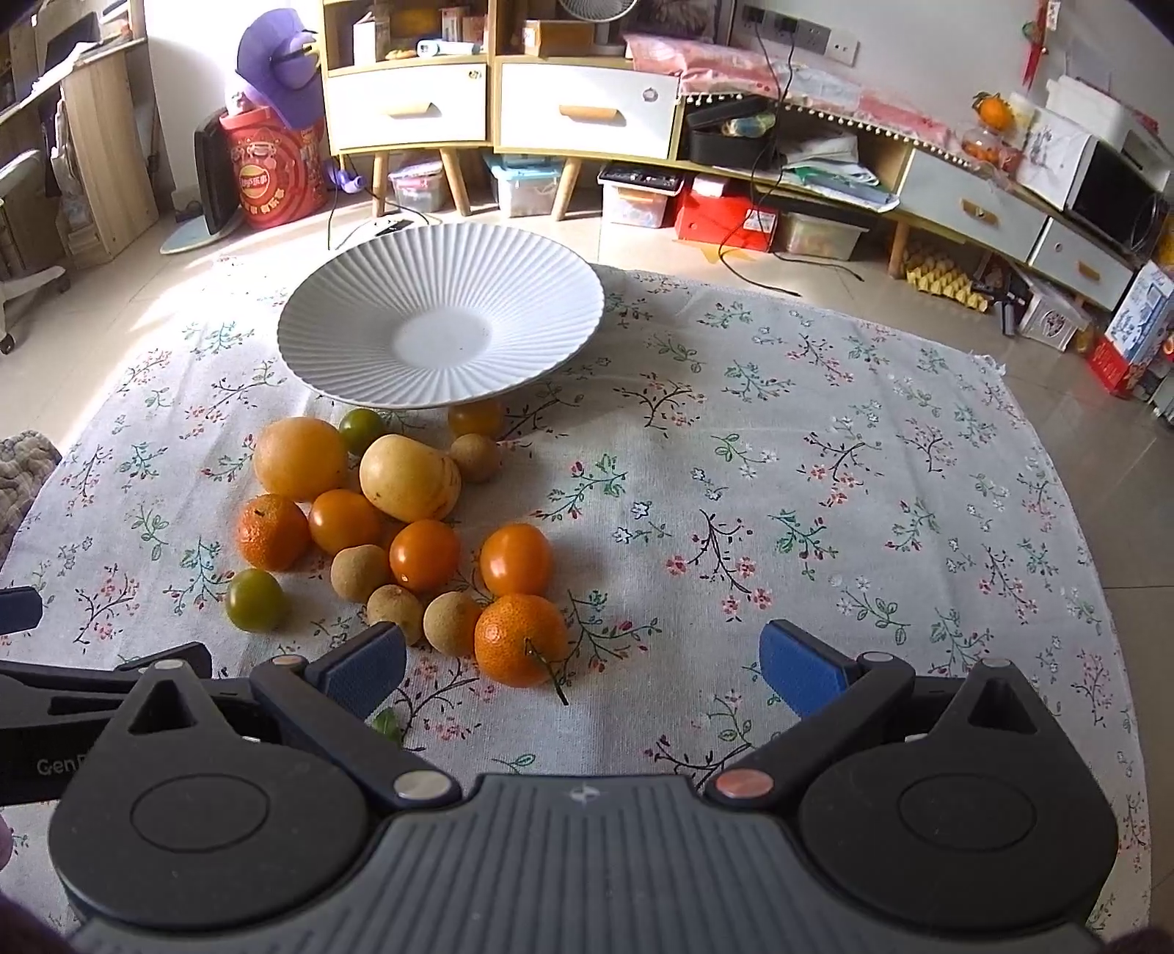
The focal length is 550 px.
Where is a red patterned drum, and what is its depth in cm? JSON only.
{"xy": [272, 175], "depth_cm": 99.5}
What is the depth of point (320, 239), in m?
1.044
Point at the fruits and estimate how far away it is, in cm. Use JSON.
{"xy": [425, 557], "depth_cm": 22.0}
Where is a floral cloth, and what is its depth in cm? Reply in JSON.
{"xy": [808, 476], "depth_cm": 29.2}
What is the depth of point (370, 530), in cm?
23.3
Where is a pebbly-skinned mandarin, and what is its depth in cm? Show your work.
Pixel: (519, 639)
Edge pixels: (474, 641), (567, 641)
Apparent span = 567 - 474 = 93 px
Physical span ≈ 3.5 cm
Depth = focal length · physical span / apparent span = 550 · 3.5 / 93 = 20.7 cm
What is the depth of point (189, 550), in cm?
22.6
